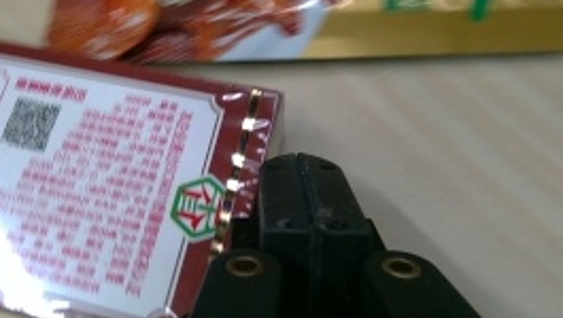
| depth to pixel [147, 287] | 11.3 cm |
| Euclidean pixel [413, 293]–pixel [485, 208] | 6.2 cm |
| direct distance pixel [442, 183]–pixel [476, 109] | 2.3 cm |
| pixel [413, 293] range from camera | 6.5 cm |
